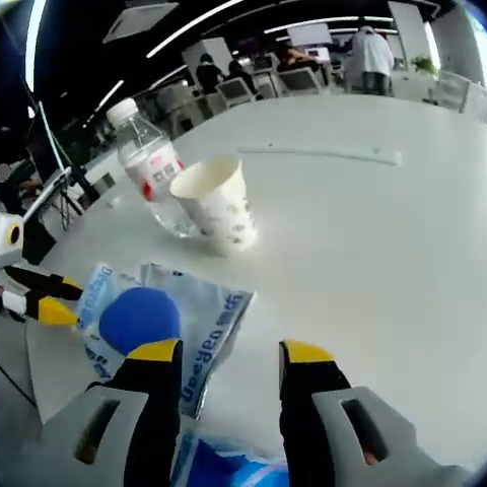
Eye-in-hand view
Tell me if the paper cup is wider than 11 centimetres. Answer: No
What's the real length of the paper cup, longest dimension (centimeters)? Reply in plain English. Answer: The maximum extent of the paper cup is roughly 9.7 centimetres.
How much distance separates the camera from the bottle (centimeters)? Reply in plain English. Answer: Along the camera's viewing axis, the bottle is 18.5 centimetres out.
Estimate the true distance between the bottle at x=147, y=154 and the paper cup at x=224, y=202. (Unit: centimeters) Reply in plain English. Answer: The distance separating the bottle at x=147, y=154 and the paper cup at x=224, y=202 is roughly 9.7 centimetres.
